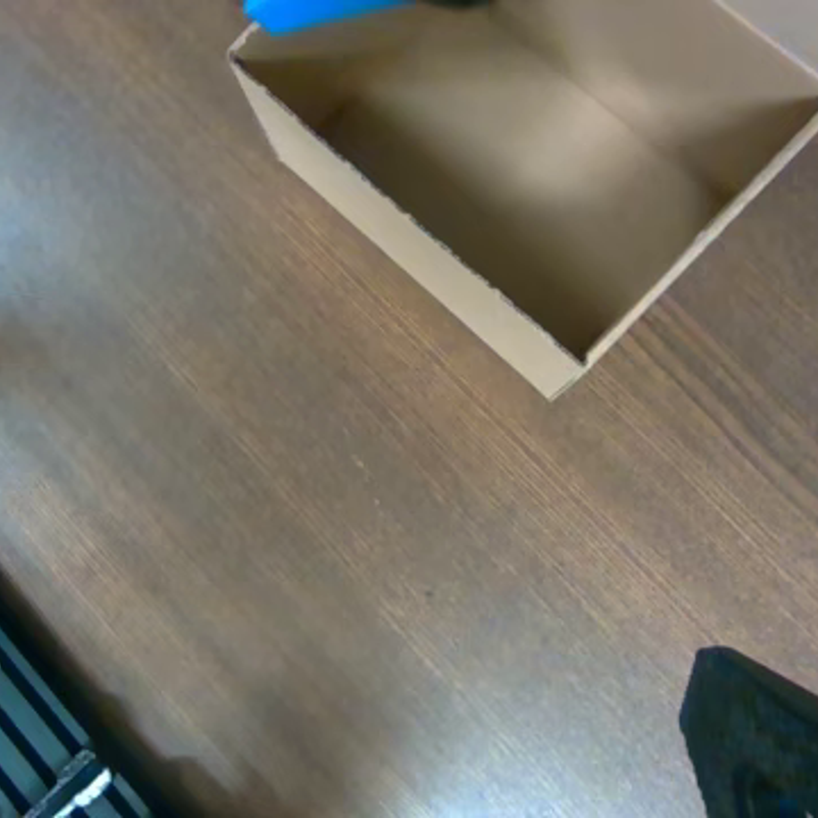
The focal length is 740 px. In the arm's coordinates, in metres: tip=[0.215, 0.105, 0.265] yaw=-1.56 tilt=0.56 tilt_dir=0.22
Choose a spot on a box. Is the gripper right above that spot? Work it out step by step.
Box: pixel (541, 139)
Where the gripper would land: (411, 541)
Gap right in the image: about 0.069 m
Gap up in the image: about 0.205 m
Image right, in the arm's axes = (cos(yaw), sin(yaw)) = (cos(-1.56), sin(-1.56)) = (0.011, -1.000)
Image up, in the arm's axes = (-sin(yaw), cos(yaw)) = (1.000, 0.011)
Move = gap right * image right + gap up * image up = 0.069 * (0.011, -1.000) + 0.205 * (1.000, 0.011) = (0.206, -0.067) m
Goal = tip + move = (0.215, 0.105) + (0.206, -0.067) = (0.421, 0.038) m
Length of the move = sqrt(0.206^2 + (-0.067)^2) = 0.217 m
Lined up (within 0.02 m)? 0.217 >= 0.02, so no
